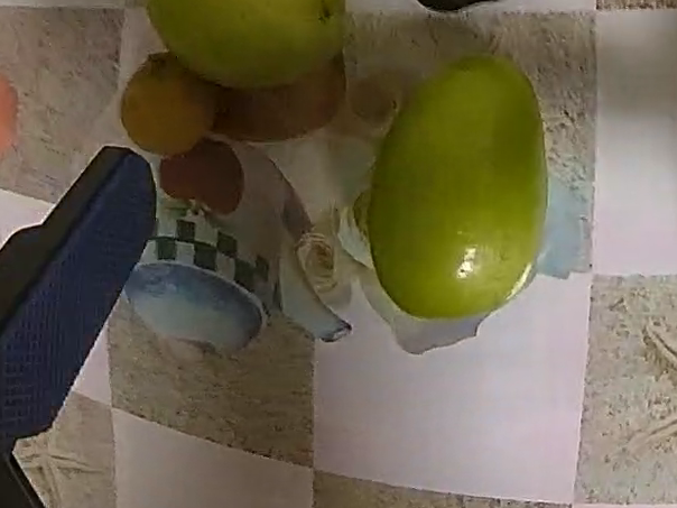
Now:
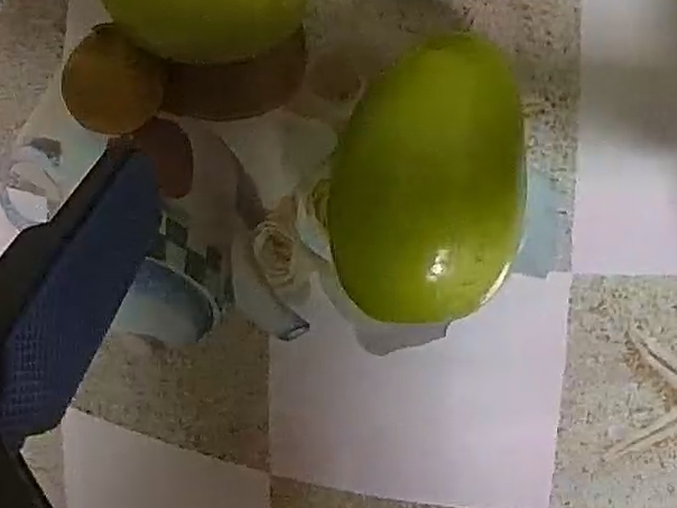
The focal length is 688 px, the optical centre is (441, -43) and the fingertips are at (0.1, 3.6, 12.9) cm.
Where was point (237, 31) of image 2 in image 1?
[281, 58]
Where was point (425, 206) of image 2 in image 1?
[453, 210]
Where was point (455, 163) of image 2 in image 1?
[480, 171]
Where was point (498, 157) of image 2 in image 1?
[520, 166]
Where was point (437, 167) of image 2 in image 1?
[464, 175]
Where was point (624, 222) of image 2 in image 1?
[640, 225]
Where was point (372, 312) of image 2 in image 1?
[406, 308]
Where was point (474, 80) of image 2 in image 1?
[497, 95]
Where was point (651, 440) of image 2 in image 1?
[670, 429]
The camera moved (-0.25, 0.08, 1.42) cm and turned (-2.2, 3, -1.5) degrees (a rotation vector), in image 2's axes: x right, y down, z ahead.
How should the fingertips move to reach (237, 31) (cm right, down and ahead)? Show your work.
Same point in image 1: (281, 58)
Lens distortion: small
Corrected for the turn = (281, 58) rotated by (2.2, -3, 1.5) degrees = (241, 28)
Shift in x = 241 − 237 = 4 px, too small to triangulate
Depth by eye ≈ 12.8 cm
Right of the camera = (x − centre x) × depth ÷ focal length = (237 − 441) × 12.8 ÷ 688 = -3.8 cm
Down from the camera = (y − centre y) × depth ÷ focal length = (31 − (-43)) × 12.8 ÷ 688 = 1.4 cm
Offset = (right, down, depth) − fingertips = (-3.8, 1.4, 12.8) − (0.1, 3.6, 12.9) = (-3.9, -2.2, -0.1) cm
Between the fingers? no
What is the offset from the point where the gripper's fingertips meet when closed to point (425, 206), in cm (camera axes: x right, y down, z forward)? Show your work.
Same point in image 1: (453, 210)
Lens distortion: too large to triangulate
Depth by eye ≈ 11.0 cm
Right of the camera ≈ -0.3 cm
Down from the camera ≈ 4.2 cm
Offset = (right, down, depth) − fingertips = (-0.3, 4.2, 11.0) − (0.1, 3.6, 12.9) = (-0.4, 0.6, -1.9) cm
Between the fingers? yes
